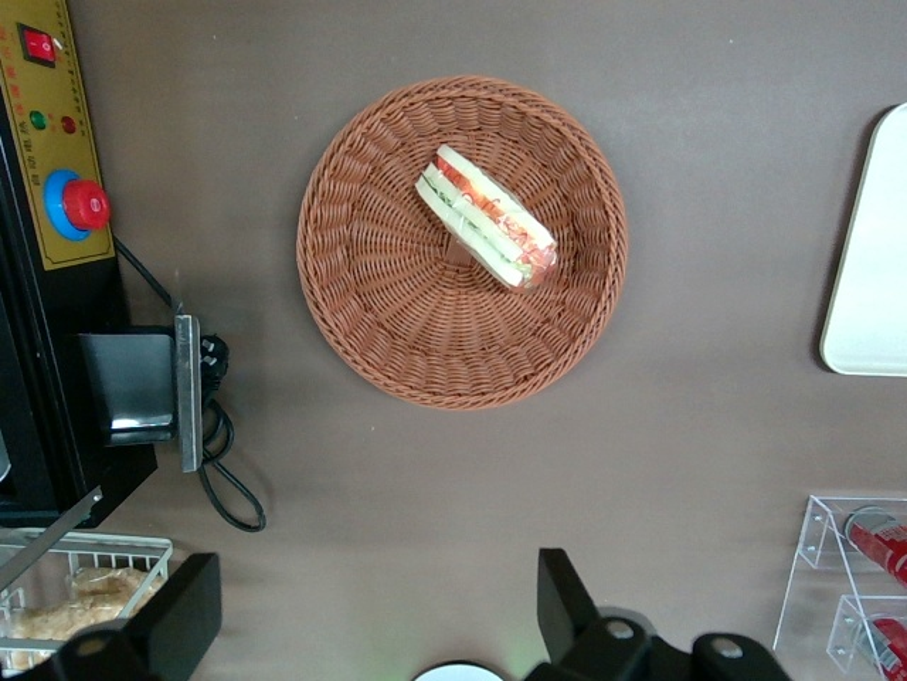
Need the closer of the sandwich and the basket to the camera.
The sandwich is in front.
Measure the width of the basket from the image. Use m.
My estimate is 0.290 metres.
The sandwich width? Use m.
Somewhere near 0.053 metres.
